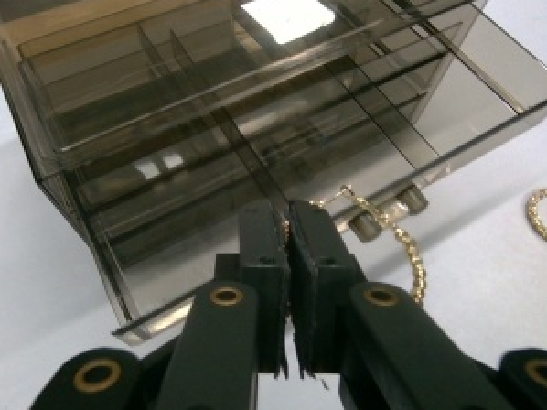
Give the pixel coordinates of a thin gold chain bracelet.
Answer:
(418, 262)

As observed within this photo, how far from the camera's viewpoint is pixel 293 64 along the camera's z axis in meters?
0.175

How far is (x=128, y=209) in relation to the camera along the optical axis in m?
0.185

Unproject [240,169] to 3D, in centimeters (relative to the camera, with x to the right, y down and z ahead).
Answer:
(-1.8, -1.9, 21.5)

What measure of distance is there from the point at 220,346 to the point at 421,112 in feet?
0.887

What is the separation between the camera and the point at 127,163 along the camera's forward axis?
0.535 ft

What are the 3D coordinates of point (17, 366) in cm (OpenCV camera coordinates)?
(-13.5, 8.5, 19.5)

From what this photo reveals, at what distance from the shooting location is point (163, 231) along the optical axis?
8.64 inches

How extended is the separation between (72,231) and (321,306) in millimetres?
205

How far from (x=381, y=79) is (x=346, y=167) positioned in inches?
2.74

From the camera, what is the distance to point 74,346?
20.3 cm

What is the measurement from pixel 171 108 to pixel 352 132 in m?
0.133

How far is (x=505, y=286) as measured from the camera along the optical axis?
247 millimetres

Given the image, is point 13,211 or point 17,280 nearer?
point 17,280

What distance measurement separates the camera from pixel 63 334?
0.674 ft

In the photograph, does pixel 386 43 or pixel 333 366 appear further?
pixel 386 43

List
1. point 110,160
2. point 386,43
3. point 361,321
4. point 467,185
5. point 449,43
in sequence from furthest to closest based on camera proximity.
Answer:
point 467,185
point 449,43
point 386,43
point 110,160
point 361,321

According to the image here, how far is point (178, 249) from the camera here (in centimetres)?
23.7
